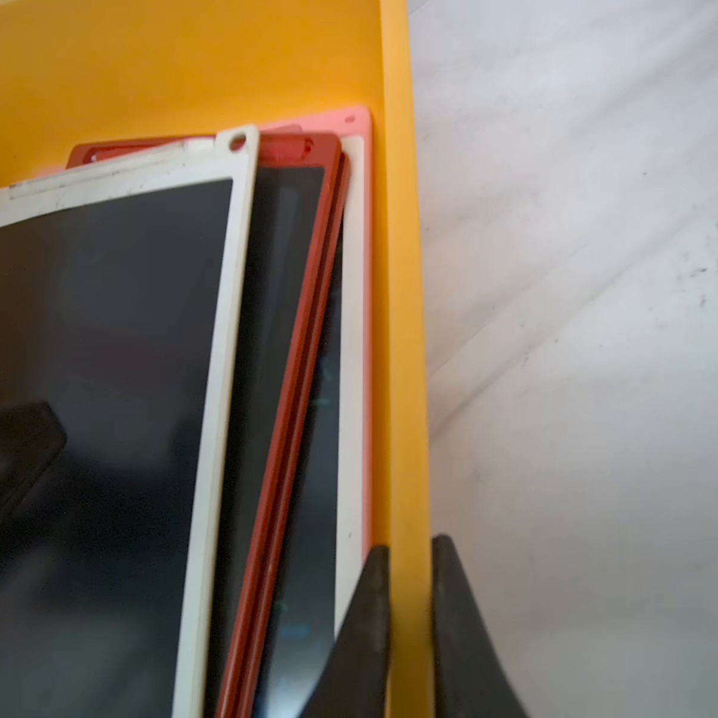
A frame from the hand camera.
Q1. Are my fingertips within 40 centimetres of the white-framed tablet at (206,160)?
A1. Yes.

